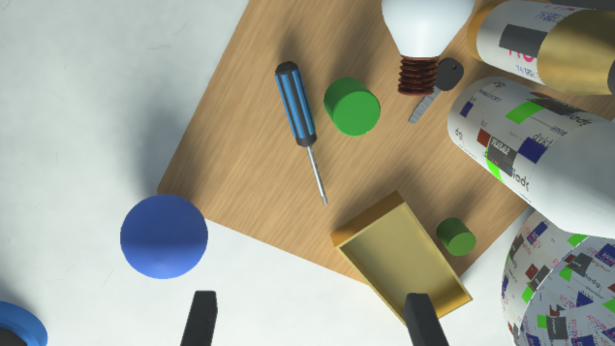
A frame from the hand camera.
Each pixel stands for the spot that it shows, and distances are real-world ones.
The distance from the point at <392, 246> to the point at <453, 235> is 5.6cm.
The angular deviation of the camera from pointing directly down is 28°.
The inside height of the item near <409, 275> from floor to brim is 1.9cm.
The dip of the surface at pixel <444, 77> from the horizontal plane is 0°.
